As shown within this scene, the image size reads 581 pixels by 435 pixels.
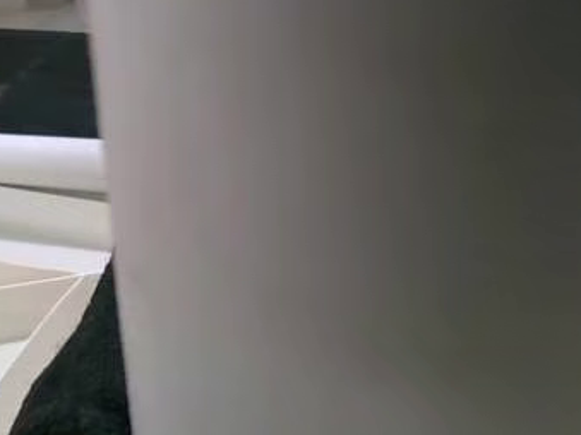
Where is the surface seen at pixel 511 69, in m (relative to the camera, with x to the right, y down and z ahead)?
(0.014, -0.009, 0.043)

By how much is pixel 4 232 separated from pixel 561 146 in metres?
0.326

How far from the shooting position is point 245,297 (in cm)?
5.4

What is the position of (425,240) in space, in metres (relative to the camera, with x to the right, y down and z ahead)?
(0.009, 0.002, 0.049)

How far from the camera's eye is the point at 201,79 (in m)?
0.048

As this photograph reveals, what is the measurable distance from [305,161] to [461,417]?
0.024m

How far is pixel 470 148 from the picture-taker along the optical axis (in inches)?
1.78

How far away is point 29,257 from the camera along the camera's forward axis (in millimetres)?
318

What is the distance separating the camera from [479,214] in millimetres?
47

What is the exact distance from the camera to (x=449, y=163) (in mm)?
46

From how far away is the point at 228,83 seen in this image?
48mm

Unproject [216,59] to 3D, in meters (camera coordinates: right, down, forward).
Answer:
(-0.005, -0.011, 0.047)

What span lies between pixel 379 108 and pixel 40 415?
0.044 metres

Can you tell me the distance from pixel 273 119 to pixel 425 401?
0.082 ft

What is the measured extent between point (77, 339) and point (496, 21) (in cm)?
5.3

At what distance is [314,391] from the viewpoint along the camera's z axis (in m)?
0.056

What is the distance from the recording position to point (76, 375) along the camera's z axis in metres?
0.068
